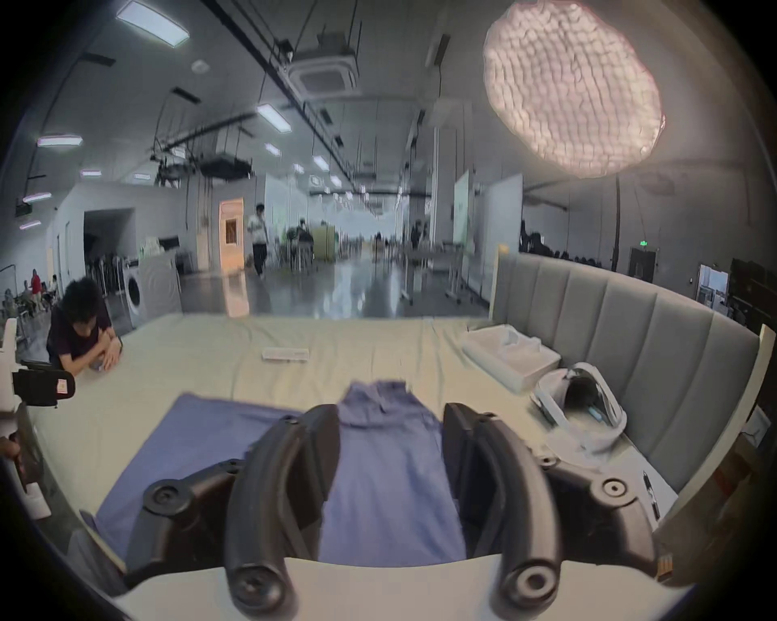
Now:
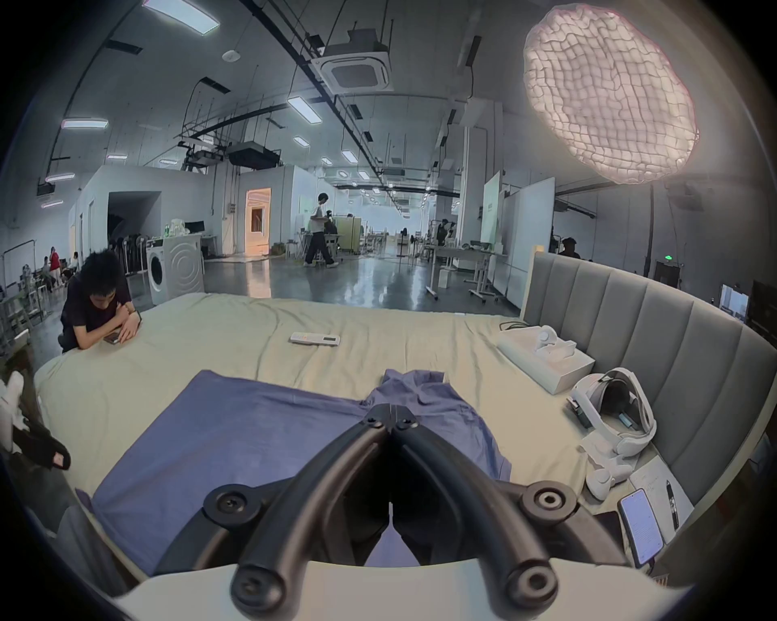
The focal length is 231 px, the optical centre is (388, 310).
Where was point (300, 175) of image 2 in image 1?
[273, 184]
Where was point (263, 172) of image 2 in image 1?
[235, 183]
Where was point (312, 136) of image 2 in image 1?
[282, 144]
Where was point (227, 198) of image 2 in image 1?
[201, 211]
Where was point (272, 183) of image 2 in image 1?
[244, 194]
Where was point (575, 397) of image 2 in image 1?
[538, 395]
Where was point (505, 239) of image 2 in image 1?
[477, 238]
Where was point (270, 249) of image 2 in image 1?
[245, 261]
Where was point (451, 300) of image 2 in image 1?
[426, 303]
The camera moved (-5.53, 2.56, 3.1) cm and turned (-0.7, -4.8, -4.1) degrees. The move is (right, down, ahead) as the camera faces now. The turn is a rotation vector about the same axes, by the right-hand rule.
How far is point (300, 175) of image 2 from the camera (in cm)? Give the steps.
Same point in image 1: (273, 184)
Lens distortion: too large to triangulate
Depth ~ 622.4 cm
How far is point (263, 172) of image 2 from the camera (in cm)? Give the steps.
Same point in image 1: (235, 183)
Lens distortion: too large to triangulate
Depth ~ 588.0 cm
